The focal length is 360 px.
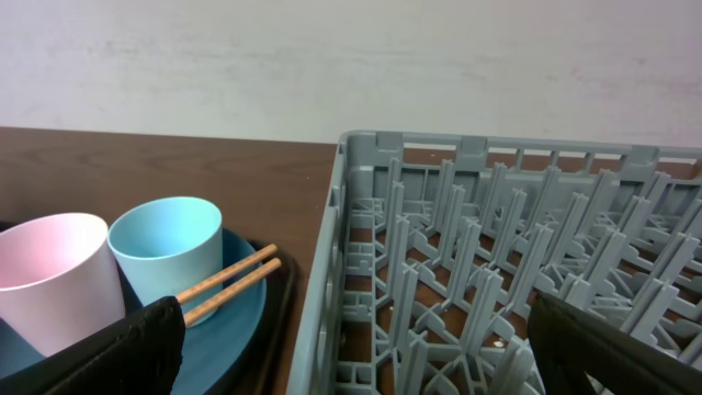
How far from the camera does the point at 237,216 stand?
16.41 inches

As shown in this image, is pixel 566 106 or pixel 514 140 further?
pixel 566 106

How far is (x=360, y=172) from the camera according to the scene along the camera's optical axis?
41.0 cm

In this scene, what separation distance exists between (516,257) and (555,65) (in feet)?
1.06

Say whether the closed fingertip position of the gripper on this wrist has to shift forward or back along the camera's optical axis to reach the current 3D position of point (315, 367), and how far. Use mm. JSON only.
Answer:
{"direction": "forward", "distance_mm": 64}

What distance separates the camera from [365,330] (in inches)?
11.04

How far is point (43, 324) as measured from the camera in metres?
0.22

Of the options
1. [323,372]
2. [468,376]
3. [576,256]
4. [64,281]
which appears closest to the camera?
[323,372]

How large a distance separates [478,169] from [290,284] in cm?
24.0

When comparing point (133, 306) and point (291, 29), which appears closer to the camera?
point (133, 306)

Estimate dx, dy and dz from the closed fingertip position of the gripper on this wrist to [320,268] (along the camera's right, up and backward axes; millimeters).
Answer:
(-15, -6, -107)

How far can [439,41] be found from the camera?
0.51 metres

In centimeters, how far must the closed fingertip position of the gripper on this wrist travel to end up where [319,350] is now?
8.7

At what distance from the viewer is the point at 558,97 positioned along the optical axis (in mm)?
537

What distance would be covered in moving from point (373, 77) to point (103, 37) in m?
0.42

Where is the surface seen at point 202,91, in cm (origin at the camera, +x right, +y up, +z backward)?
(-23.7, 17.0, -57.7)

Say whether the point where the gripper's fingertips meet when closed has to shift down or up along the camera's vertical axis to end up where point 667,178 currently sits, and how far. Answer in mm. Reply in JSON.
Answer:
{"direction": "up", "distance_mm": 53}

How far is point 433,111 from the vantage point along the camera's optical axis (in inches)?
22.17

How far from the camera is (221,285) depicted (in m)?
0.27

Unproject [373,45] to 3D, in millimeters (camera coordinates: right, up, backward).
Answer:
(38, 221, -522)

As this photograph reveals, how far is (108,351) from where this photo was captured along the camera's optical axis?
67 mm

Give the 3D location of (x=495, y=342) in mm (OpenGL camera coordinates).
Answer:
(114, -114, -274)

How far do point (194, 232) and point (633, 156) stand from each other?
0.46 meters

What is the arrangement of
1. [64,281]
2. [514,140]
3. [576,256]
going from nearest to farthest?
1. [64,281]
2. [576,256]
3. [514,140]

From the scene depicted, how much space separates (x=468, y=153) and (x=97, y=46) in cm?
58.3

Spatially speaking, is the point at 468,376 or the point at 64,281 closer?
the point at 64,281

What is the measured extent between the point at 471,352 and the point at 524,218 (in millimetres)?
205
